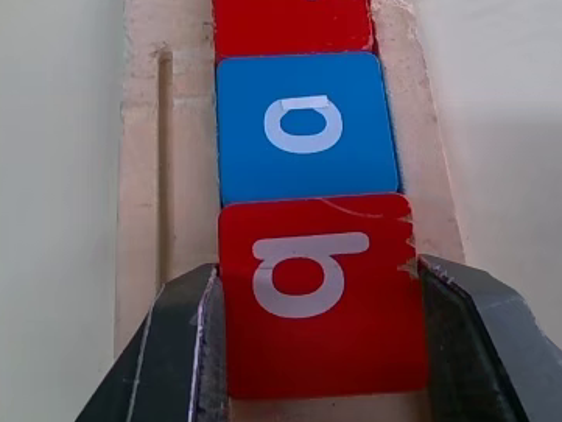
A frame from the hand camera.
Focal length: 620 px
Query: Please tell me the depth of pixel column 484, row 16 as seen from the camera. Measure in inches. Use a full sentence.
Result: The range from the camera to pixel column 484, row 16 is 5.4 in.
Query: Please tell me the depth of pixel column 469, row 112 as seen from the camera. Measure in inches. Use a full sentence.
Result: The range from the camera to pixel column 469, row 112 is 4.9 in.
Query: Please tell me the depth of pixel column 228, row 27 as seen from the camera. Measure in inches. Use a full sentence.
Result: The range from the camera to pixel column 228, row 27 is 4.8 in.
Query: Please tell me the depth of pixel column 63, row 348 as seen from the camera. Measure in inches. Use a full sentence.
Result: The range from the camera to pixel column 63, row 348 is 4.1 in.
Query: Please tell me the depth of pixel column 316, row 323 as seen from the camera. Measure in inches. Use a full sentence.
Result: The range from the camera to pixel column 316, row 323 is 3.6 in.
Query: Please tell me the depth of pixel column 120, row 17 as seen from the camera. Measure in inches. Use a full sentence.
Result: The range from the camera to pixel column 120, row 17 is 5.3 in.
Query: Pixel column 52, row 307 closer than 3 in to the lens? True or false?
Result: False
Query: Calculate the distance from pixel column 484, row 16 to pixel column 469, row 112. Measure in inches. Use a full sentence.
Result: Pixel column 484, row 16 and pixel column 469, row 112 are 1.0 in apart.
